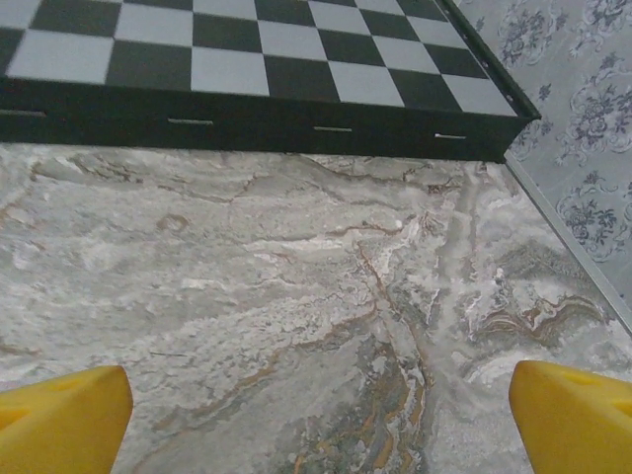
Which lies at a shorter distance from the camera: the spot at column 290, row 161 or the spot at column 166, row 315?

The spot at column 166, row 315.

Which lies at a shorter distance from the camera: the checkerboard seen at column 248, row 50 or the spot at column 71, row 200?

The spot at column 71, row 200.

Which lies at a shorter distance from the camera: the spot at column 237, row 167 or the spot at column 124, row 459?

The spot at column 124, row 459.

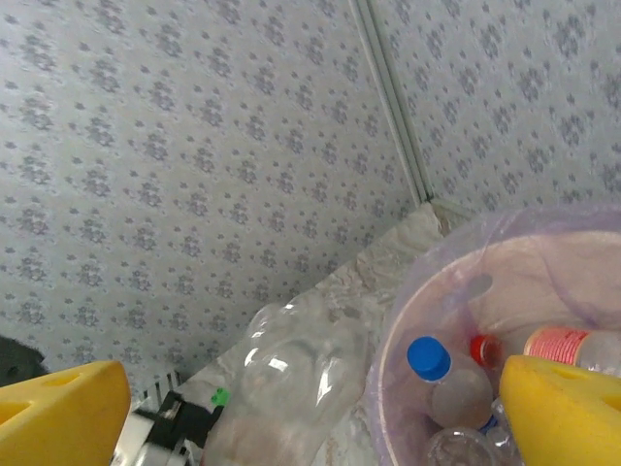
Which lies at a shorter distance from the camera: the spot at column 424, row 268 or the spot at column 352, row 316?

The spot at column 424, row 268.

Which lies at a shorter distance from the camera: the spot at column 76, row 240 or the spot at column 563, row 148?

The spot at column 563, row 148.

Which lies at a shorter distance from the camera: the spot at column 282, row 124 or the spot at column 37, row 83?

The spot at column 37, row 83.

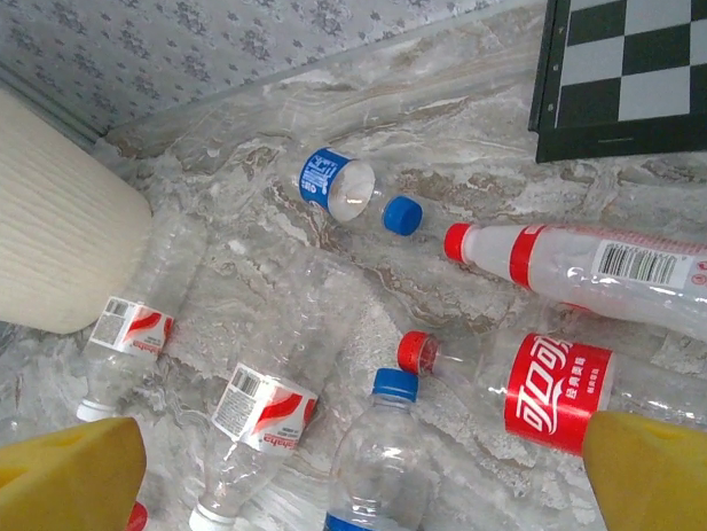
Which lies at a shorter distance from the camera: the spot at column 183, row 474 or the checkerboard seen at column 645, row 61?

The checkerboard seen at column 645, row 61.

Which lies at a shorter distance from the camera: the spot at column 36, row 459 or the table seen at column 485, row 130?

The spot at column 36, row 459.

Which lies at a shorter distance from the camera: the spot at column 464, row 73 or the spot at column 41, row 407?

The spot at column 464, row 73.

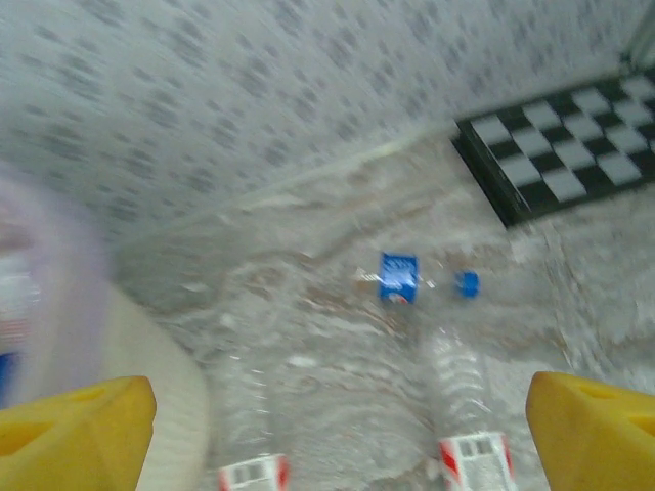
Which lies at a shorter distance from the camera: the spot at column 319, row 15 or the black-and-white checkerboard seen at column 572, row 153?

The spot at column 319, row 15.

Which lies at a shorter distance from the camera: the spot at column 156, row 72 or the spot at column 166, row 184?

The spot at column 156, row 72.

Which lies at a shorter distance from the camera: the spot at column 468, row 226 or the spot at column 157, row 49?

The spot at column 157, row 49.

